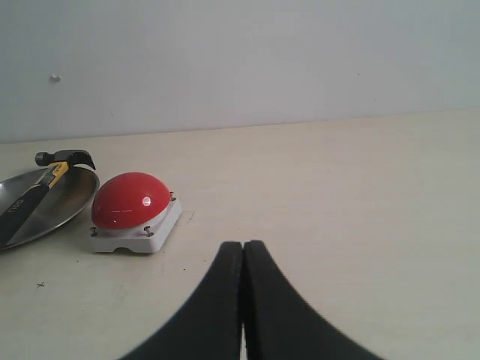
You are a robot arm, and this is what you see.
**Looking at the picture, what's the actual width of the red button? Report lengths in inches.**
3.4

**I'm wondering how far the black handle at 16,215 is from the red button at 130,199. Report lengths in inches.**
6.7

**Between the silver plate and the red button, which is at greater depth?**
silver plate

